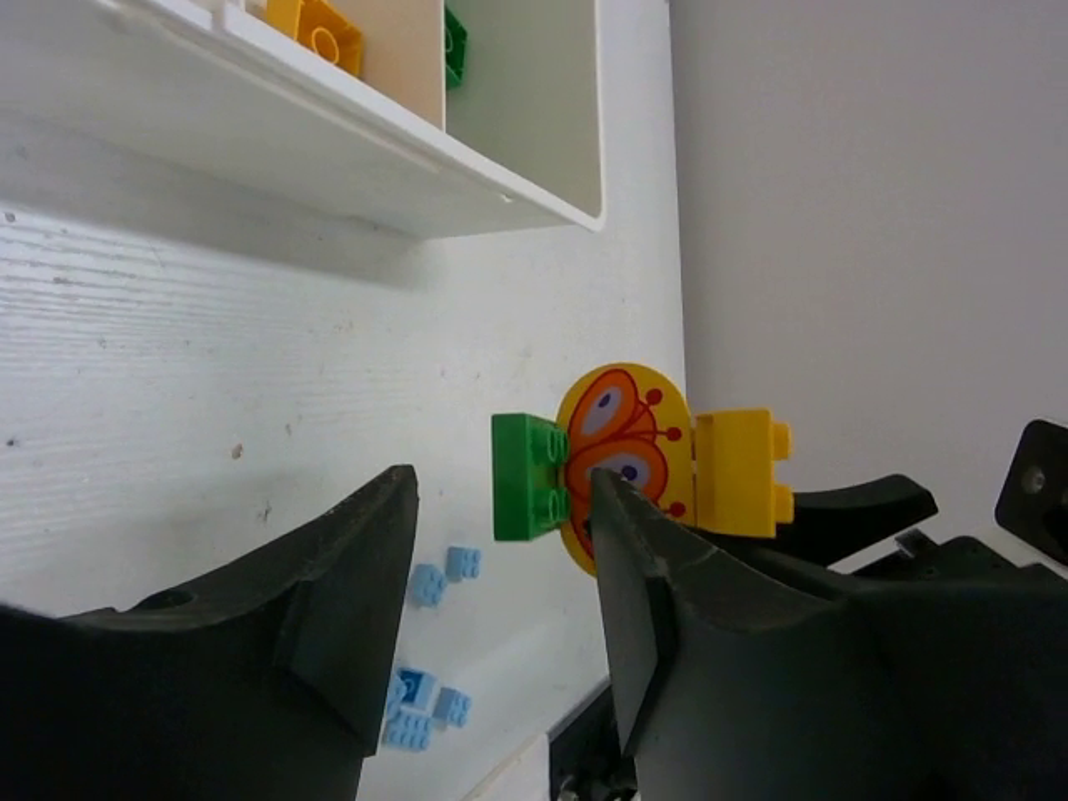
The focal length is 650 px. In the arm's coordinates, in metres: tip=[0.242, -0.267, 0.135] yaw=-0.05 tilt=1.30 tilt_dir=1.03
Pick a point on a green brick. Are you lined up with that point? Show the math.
Green brick: pixel (531, 504)
Going straight down, the gripper lands at: (174, 485)
Gap right in the picture ≈ 0.013 m
Gap up in the picture ≈ -0.005 m
Picture right, in the arm's axes = (cos(yaw), sin(yaw)) = (cos(-0.05), sin(-0.05)) = (0.999, -0.050)
Picture up, in the arm's axes = (-sin(yaw), cos(yaw)) = (0.050, 0.999)
Move = gap right × picture right + gap up × picture up = 0.013 × (0.999, -0.050) + (-0.005) × (0.050, 0.999) = (0.013, -0.006) m
Target = tip + move = (0.242, -0.267) + (0.013, -0.006) = (0.255, -0.273) m
Distance to move = √(0.013² + (-0.006)²) = 0.014 m
Lined up (within 0.02 m)? 0.014 < 0.02, so yes
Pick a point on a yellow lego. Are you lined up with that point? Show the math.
Yellow lego: pixel (740, 446)
Going straight down, the gripper lands at: (174, 485)
Gap right in the picture ≈ 0.043 m
Gap up in the picture ≈ 0.009 m
Picture right, in the arm's axes = (cos(yaw), sin(yaw)) = (cos(-0.05), sin(-0.05)) = (0.999, -0.050)
Picture up, in the arm's axes = (-sin(yaw), cos(yaw)) = (0.050, 0.999)
Move = gap right × picture right + gap up × picture up = 0.043 × (0.999, -0.050) + 0.009 × (0.050, 0.999) = (0.043, 0.007) m
Target = tip + move = (0.242, -0.267) + (0.043, 0.007) = (0.285, -0.260) m
Distance to move = √(0.043² + 0.007²) = 0.044 m
Lined up (within 0.02 m)? 0.044 ≥ 0.02, so no
